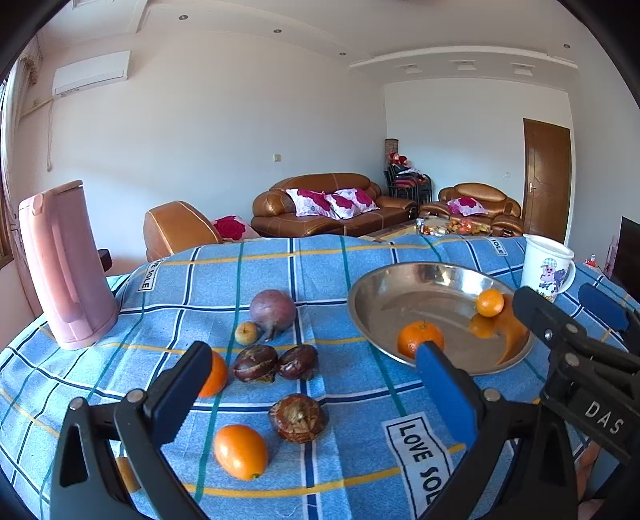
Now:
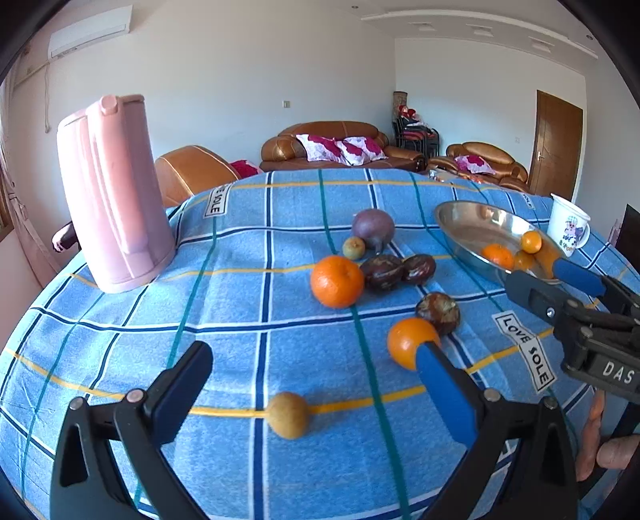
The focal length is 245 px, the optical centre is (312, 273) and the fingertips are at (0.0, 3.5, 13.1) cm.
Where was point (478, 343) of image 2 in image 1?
[333, 462]
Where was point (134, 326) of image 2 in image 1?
[69, 380]
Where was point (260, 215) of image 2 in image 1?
[181, 292]
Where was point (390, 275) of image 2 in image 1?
[252, 371]
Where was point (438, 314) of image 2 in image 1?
[285, 422]
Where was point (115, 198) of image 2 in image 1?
[46, 280]
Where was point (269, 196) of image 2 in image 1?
[190, 273]
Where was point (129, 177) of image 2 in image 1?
[56, 263]
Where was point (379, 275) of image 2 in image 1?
[240, 370]
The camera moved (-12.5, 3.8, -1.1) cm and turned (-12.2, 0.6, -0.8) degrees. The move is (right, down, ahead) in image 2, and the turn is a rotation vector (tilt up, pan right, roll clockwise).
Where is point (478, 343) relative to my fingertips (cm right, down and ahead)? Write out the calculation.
In image 1: (333, 462)
Lens distortion: too large to triangulate
Depth ≈ 16.5 cm
Right of the camera ≈ 13.8 cm
Down from the camera ≈ 5.9 cm
From the fingertips = (right, down, depth) - fingertips = (13.8, 5.9, 16.5) - (0.0, 3.5, 13.1) = (13.8, 2.4, 3.4) cm
If I closed now, would that point be between the fingertips? no
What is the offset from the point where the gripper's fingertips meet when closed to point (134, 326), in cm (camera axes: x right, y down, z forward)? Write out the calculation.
In image 1: (69, 380)
Lens distortion: too large to triangulate
Depth ≈ 19.4 cm
Right of the camera ≈ -17.9 cm
Down from the camera ≈ 5.3 cm
From the fingertips = (right, down, depth) - fingertips = (-17.9, 5.3, 19.4) - (0.0, 3.5, 13.1) = (-17.9, 1.8, 6.3) cm
If I closed now, would that point be between the fingertips? no
